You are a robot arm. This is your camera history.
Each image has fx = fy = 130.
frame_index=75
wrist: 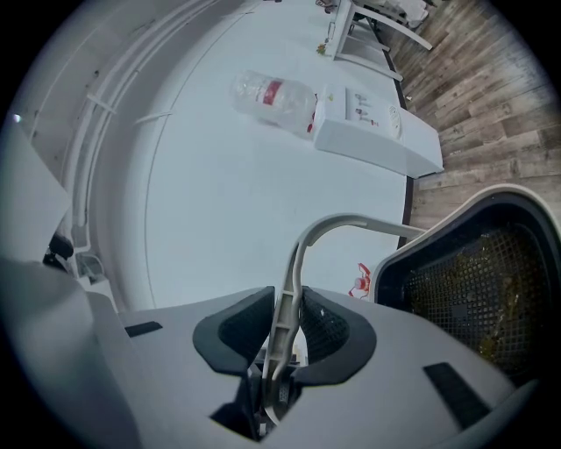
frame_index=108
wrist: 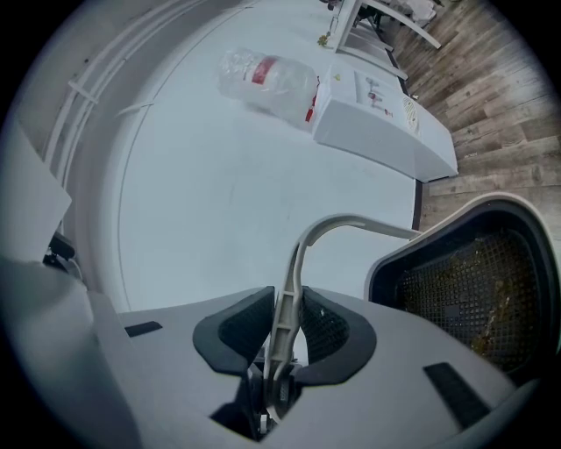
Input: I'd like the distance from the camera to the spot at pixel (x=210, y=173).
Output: Around 24.2 inches.
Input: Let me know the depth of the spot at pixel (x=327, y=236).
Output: Around 25.2 inches.
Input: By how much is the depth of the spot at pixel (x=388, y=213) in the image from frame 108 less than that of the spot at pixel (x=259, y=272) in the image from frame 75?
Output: 6.6 inches.
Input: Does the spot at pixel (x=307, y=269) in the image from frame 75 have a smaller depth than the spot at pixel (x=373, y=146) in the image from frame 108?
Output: No.
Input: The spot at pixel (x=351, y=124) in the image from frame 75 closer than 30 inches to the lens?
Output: Yes.
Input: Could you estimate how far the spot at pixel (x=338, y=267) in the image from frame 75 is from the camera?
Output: Around 31.3 inches.
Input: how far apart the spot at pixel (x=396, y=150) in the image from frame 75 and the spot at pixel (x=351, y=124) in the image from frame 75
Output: Around 12.1 inches.
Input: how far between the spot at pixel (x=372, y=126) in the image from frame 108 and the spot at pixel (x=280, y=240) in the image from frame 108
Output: Around 25.1 inches.
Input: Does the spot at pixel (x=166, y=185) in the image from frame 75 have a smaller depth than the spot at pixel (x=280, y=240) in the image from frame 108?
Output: No.
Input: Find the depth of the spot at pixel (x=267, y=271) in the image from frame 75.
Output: Around 32.0 inches.
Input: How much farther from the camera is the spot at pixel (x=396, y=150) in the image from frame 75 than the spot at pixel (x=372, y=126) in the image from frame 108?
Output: 5.2 inches.
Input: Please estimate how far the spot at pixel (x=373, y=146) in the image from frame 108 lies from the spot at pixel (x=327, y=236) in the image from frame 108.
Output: Around 19.6 inches.
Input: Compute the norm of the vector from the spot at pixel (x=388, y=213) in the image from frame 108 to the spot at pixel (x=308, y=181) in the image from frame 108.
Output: Around 19.7 inches.
